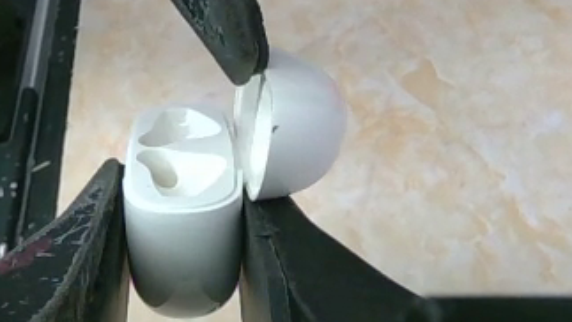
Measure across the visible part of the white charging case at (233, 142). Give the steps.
Actual size ≈ 4.7 cm
Edges: (133, 273), (299, 59)
Size in pixels = √((299 - 133)² + (273 - 59)²) = 271 px
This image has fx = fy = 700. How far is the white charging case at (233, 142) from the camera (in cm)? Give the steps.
Distance = focal length × actual size / size in pixels = 700 × 4.7 / 271 = 12.1 cm
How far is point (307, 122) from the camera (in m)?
0.12
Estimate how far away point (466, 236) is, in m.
0.39
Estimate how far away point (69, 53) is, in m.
0.53
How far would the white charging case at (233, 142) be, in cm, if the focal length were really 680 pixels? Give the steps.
Distance = focal length × actual size / size in pixels = 680 × 4.7 / 271 = 11.8 cm
